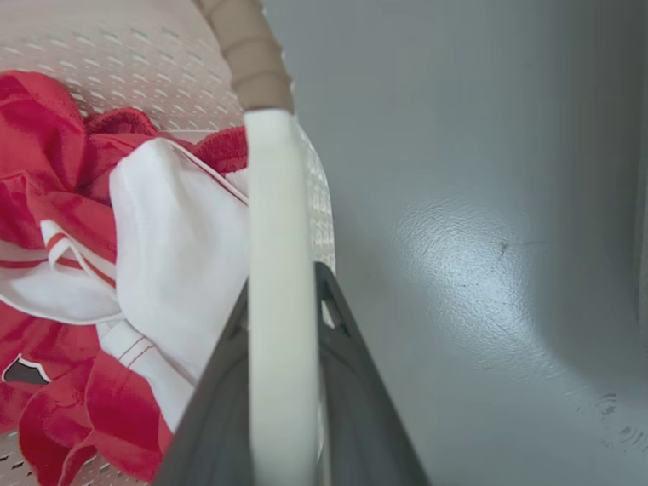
From the viewpoint, the point at (x=511, y=89) is farther than the point at (x=52, y=257) by approximately 22.4 centimeters.
Of the point at (x=112, y=415) and the point at (x=563, y=204), the one farther from the camera is the point at (x=563, y=204).
The distance from the camera to the point at (x=457, y=20) is 37.8 centimeters.
